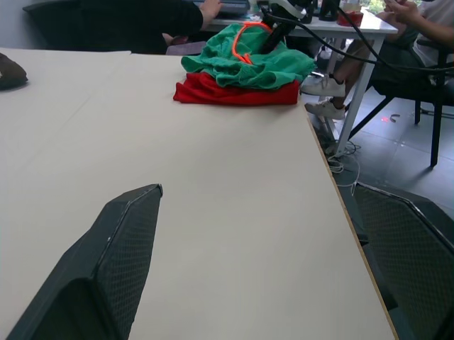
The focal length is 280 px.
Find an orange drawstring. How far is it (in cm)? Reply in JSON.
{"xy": [245, 58], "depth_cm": 51.6}
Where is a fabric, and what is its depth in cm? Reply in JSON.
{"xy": [199, 88], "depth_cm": 51.3}
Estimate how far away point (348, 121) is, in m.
1.316
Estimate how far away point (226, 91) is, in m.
0.488
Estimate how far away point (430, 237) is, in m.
0.064
